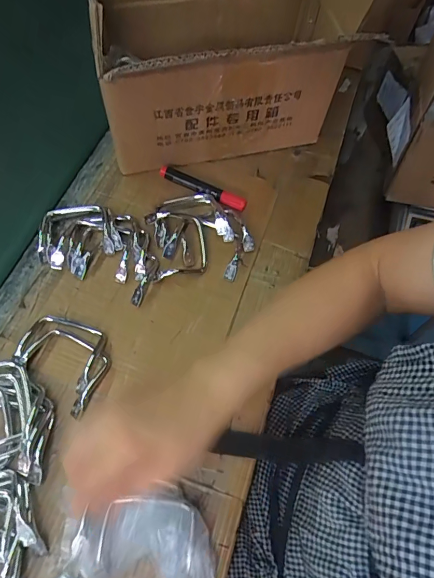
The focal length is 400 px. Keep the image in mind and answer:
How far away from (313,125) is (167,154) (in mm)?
219

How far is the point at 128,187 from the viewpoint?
0.569 metres

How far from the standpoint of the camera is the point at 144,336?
467 millimetres

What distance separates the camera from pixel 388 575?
0.732 feet

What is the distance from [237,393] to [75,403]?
0.662 feet

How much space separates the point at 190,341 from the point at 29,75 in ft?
2.708

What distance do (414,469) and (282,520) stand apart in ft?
0.744

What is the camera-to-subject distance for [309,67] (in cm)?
49.9

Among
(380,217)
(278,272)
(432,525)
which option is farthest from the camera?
(380,217)

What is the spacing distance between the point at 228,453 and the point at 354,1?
593 mm

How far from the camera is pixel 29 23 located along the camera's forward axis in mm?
924

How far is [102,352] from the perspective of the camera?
454 mm

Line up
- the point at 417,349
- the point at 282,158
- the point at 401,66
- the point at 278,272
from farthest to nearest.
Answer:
the point at 401,66
the point at 282,158
the point at 278,272
the point at 417,349

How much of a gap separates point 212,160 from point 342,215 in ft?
1.064

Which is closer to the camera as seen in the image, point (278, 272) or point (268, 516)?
point (268, 516)

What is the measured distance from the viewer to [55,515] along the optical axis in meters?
0.373

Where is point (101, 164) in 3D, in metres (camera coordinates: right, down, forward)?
(-0.175, -0.188, 0.601)

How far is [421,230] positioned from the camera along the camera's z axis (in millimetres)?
351

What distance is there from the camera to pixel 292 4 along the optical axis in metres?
0.574

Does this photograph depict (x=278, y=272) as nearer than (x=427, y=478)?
No

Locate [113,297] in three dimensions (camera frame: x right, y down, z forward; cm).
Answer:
(-12.8, 1.1, 49.2)

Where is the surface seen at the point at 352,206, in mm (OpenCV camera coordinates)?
(278, -169, 832)

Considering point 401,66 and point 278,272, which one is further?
point 401,66
